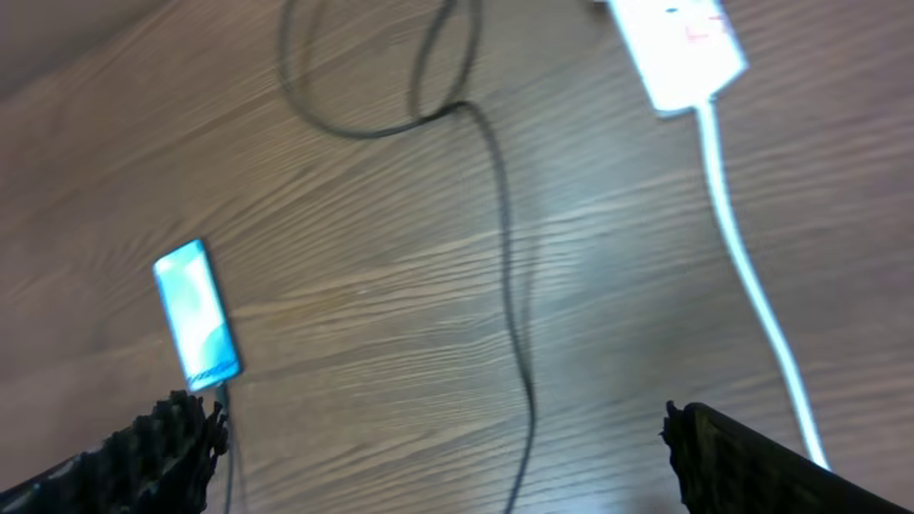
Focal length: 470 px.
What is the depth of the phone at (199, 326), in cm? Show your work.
Real span ~ 15.6 cm
Edge pixels: (175, 248), (216, 382)
Span in the image = sqrt((216 - 175)**2 + (382 - 248)**2) = 140 px
Depth = focal length * real span / span in the image = 470 * 15.6 / 140 = 52.4 cm
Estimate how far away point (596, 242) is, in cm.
38.5
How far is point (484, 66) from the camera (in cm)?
41.6
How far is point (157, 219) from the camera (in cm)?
53.9
